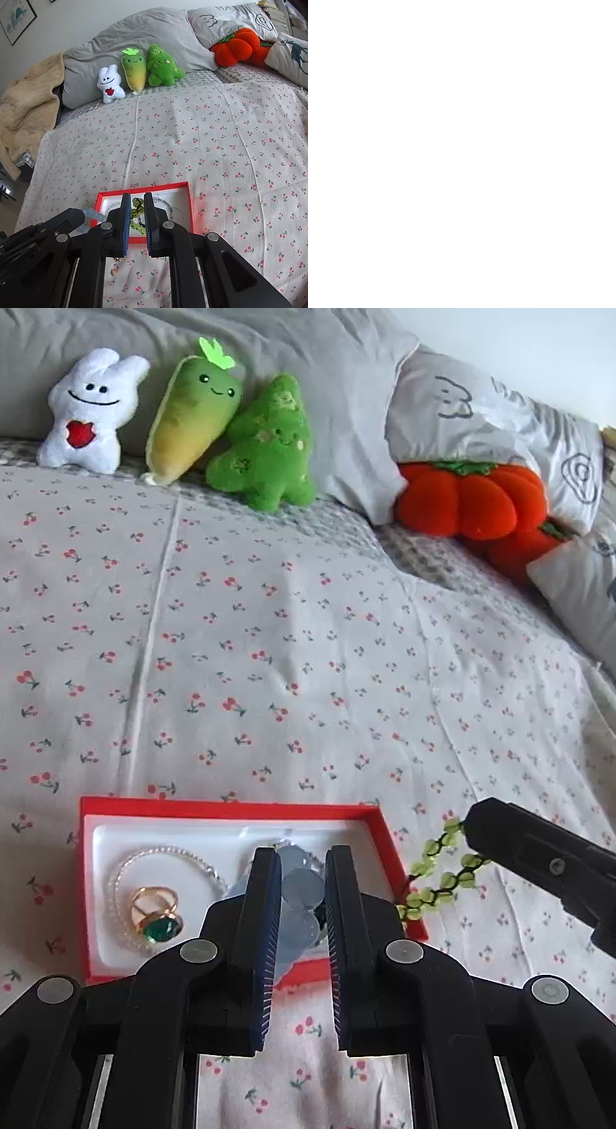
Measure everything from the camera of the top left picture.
Question: How far from the camera would you say the surface at x=30, y=189 is?
A: 1020 mm
B: 241 mm
C: 496 mm
Answer: C

Question: Determine the distance from the surface at x=187, y=217 to the surface at x=197, y=171.
A: 12 mm
B: 117 mm
C: 55 mm
D: 26 mm
Answer: B

Question: How much distance separates the camera from the surface at x=161, y=94?
A: 495 mm
B: 1058 mm
Answer: A

Question: Is the surface at x=187, y=217 less than 100 mm out from the lens?
A: Yes
B: No
Answer: B

Question: What's the as-the-crow-flies distance from the surface at x=30, y=189 to the surface at x=161, y=94?
A: 398 mm
B: 722 mm
Answer: B

Question: Looking at this photo, is the surface at x=197, y=171 farther from the camera than the surface at x=47, y=125?
A: Yes
B: No
Answer: B

Question: Along the viewing direction, how far away is the surface at x=98, y=227?
A: 70 mm
B: 109 mm
Answer: A

Question: Now find how far the surface at x=47, y=125 is from the surface at x=229, y=172.
A: 968 mm
B: 1356 mm
C: 1899 mm
Answer: A

